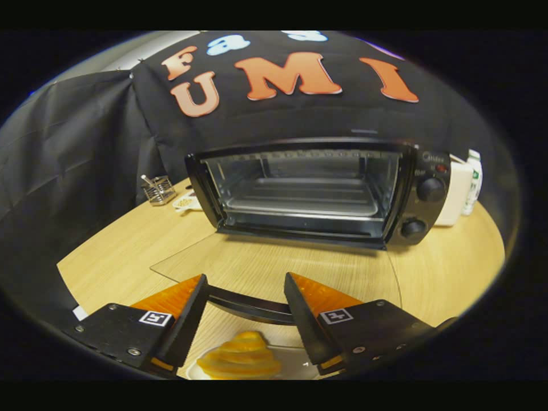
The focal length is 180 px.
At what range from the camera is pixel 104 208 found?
2.283 ft

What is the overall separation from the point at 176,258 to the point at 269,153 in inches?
11.28

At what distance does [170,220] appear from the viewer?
1.611ft

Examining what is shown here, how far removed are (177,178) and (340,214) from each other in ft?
3.544

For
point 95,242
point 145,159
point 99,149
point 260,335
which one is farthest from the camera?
point 145,159

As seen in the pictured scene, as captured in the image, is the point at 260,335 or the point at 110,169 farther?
the point at 110,169

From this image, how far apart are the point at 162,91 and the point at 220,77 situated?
1.300 ft

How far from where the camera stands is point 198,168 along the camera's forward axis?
0.930ft

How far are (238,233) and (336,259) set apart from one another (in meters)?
0.182

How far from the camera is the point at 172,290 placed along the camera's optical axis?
0.102 meters

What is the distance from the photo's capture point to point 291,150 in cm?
22.3

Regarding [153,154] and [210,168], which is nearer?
[210,168]

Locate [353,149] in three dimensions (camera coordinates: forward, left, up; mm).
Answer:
(190, -95, 73)

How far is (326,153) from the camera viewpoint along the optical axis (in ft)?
0.679

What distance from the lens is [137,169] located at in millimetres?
843

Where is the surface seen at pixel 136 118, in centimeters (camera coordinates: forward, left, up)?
(73.0, 78.2, 61.0)

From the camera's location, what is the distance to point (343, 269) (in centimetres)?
24.5

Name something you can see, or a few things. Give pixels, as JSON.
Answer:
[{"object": "pastry", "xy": [240, 358]}]
